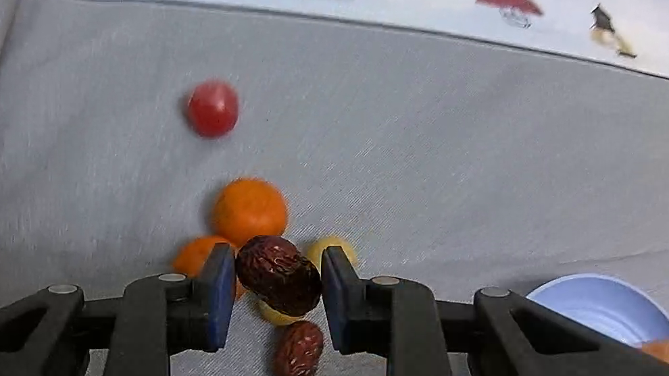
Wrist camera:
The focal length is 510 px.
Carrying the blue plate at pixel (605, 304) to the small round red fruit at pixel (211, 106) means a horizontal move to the left in the frame.
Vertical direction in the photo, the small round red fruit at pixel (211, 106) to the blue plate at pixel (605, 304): down.
